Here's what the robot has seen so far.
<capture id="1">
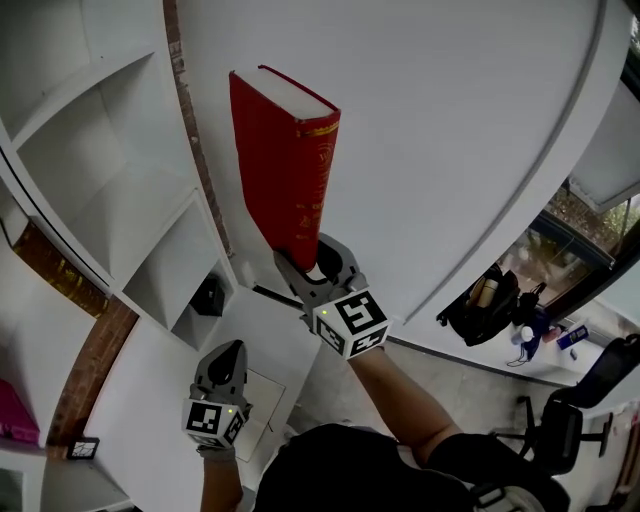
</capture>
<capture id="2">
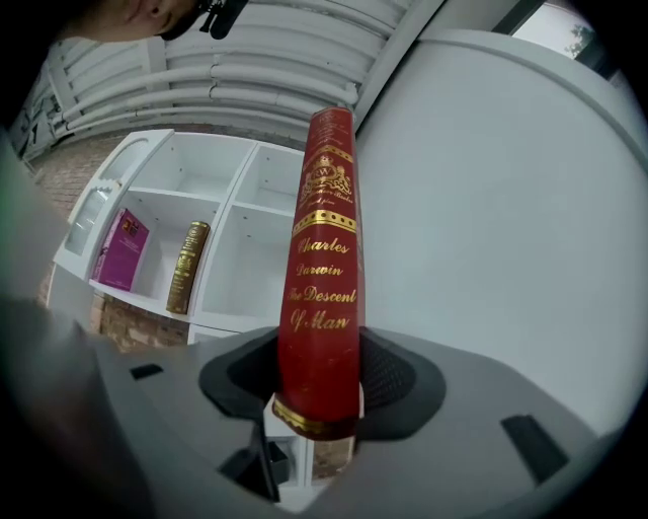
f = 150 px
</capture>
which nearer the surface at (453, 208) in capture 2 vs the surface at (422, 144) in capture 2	the surface at (453, 208) in capture 2
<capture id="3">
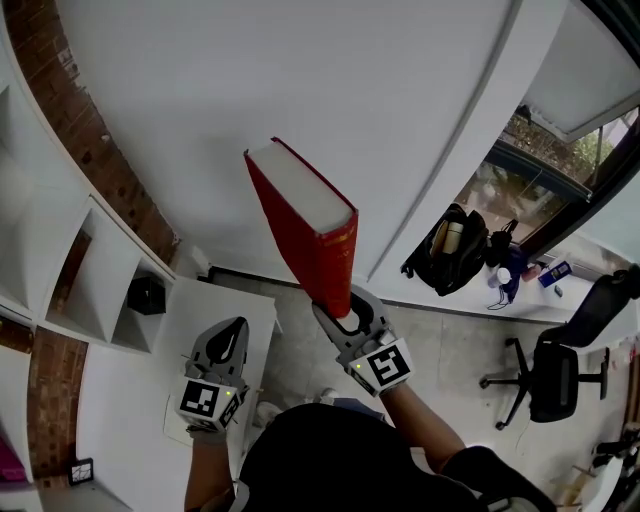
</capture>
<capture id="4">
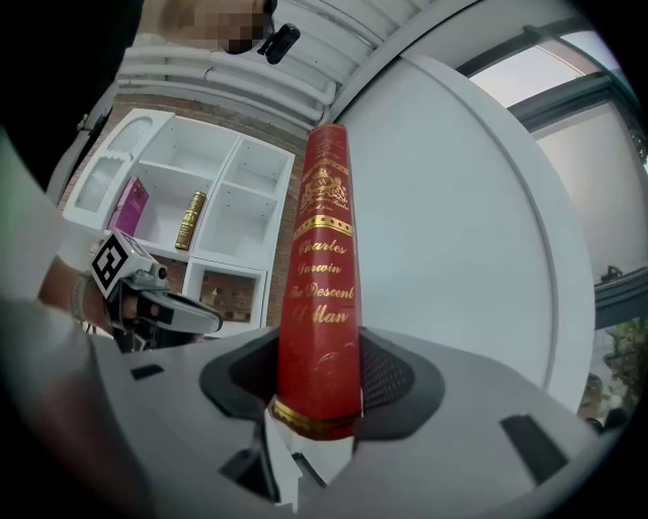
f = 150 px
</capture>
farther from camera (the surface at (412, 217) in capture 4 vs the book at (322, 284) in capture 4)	the surface at (412, 217) in capture 4
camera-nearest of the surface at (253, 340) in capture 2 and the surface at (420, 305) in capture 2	the surface at (253, 340) in capture 2
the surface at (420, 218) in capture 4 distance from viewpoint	438 millimetres
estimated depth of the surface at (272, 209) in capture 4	718 millimetres
